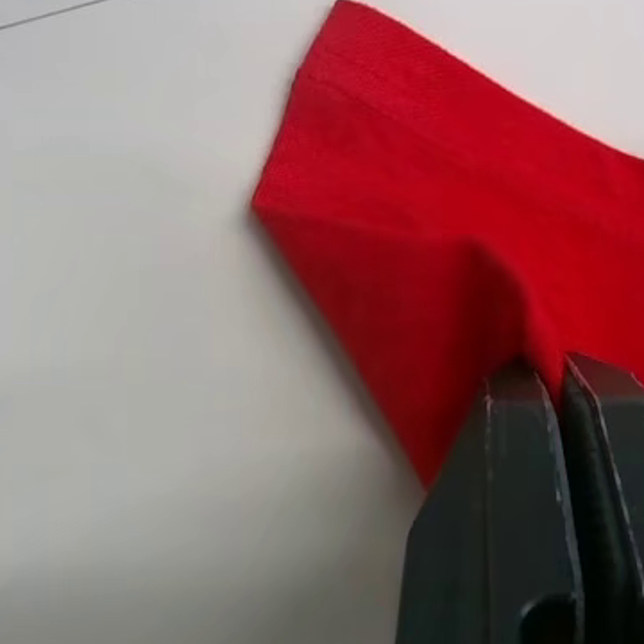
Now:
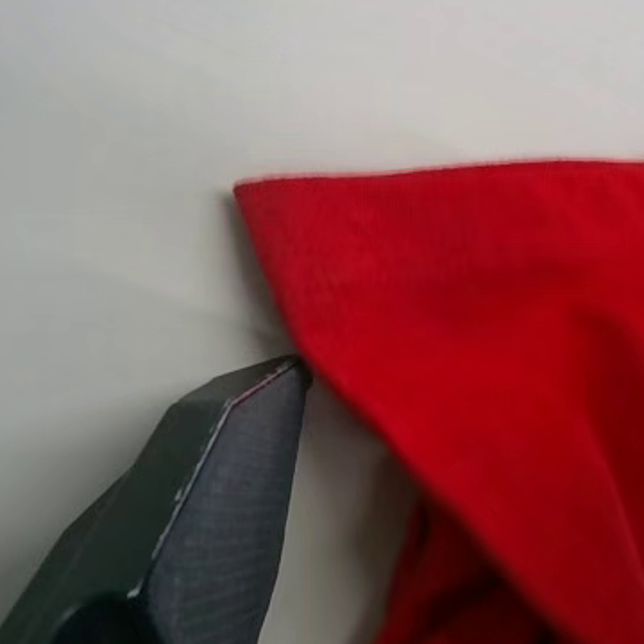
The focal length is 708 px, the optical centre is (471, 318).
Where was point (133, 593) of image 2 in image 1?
on the gripper
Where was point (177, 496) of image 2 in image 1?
on the gripper
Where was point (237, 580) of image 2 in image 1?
on the gripper
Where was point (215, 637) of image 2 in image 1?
on the gripper
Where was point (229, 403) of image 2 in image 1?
on the gripper
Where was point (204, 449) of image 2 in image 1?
on the gripper
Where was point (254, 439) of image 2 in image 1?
on the gripper
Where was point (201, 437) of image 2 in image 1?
on the gripper
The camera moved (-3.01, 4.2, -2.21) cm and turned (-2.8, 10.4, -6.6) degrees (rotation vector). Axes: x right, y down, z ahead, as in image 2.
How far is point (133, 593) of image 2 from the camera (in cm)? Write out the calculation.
Same point in image 1: it moves with the camera, so can't triangulate
Estimated depth: about 5.5 cm
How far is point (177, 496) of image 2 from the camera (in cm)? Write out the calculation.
Same point in image 1: it moves with the camera, so can't triangulate
Estimated depth: about 6.2 cm
